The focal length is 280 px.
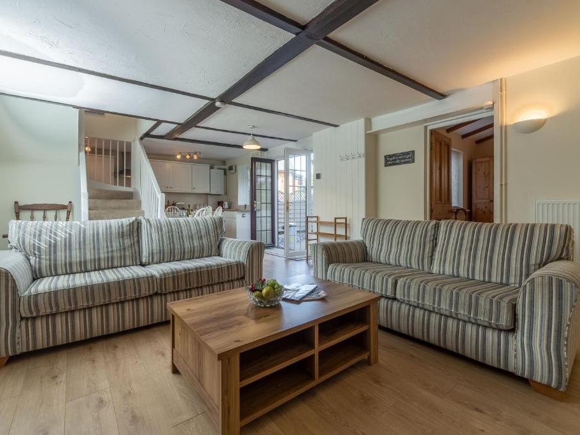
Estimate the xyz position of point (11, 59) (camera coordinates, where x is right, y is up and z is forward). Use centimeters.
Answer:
(-257, 146, 248)

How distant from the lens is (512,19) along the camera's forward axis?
7.06ft

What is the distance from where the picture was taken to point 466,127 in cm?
543

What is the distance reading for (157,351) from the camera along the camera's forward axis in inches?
76.4

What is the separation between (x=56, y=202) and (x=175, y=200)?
3.45 meters

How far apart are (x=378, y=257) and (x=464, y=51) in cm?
201

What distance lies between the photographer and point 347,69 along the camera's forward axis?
2.82 meters

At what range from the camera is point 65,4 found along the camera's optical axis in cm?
180

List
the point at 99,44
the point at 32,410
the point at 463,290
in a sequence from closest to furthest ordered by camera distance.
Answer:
the point at 32,410 → the point at 463,290 → the point at 99,44

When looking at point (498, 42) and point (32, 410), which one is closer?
point (32, 410)

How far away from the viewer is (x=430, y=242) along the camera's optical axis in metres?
2.54

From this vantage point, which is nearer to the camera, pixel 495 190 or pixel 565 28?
pixel 565 28

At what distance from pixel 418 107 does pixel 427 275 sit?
2.64 m

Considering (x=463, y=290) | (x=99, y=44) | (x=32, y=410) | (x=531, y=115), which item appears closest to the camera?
(x=32, y=410)

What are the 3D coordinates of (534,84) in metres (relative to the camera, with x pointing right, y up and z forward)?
(2.51, 1.37, 3.03)

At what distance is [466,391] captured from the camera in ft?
5.21

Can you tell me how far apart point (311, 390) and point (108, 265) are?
201 cm

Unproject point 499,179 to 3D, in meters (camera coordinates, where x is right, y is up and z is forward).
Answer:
(2.34, 0.42, 3.28)

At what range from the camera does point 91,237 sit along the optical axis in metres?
2.42

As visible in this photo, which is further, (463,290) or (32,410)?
(463,290)

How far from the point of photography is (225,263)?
2.70m

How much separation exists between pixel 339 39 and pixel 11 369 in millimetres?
3295

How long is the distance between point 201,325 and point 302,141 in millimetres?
4984
